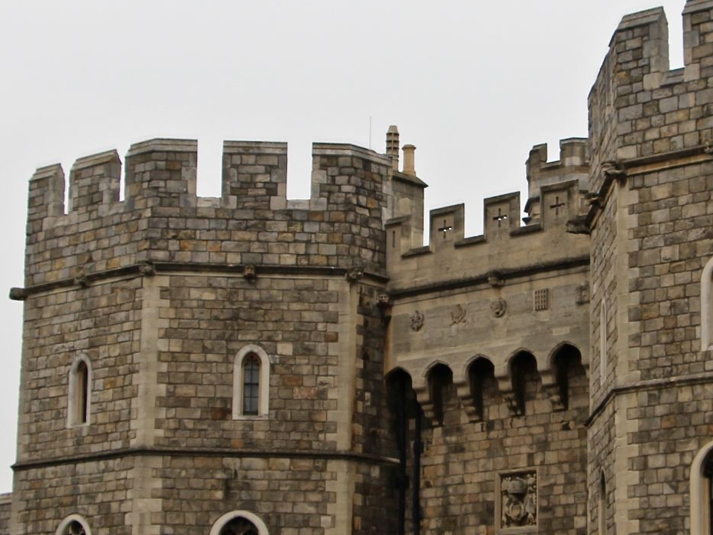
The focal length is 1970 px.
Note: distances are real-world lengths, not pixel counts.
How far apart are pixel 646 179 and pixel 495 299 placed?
4.66m

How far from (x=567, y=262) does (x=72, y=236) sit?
6.33 m

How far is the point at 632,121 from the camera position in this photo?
63.2 ft

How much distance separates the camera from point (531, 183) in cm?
2482

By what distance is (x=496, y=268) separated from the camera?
23.5 meters

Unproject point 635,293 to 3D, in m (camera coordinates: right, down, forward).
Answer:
(2.72, 0.25, 19.09)

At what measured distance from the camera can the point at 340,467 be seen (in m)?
23.7

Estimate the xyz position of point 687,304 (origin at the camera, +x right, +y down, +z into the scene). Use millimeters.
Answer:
(3150, 351, 18620)

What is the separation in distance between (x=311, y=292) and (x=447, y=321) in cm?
170

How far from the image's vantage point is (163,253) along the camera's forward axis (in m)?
23.8

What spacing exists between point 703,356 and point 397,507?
677cm

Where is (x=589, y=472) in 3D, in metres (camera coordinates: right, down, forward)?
(2.50, 2.20, 21.01)

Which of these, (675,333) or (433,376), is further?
(433,376)

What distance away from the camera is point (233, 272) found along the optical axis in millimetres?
23887

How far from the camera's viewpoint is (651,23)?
19375 millimetres

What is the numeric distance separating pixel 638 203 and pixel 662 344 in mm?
1429

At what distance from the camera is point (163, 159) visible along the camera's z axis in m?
24.2

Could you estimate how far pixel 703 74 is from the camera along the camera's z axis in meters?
18.8

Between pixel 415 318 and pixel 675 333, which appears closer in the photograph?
pixel 675 333

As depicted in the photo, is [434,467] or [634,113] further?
[434,467]

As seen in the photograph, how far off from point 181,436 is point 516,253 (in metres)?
4.51
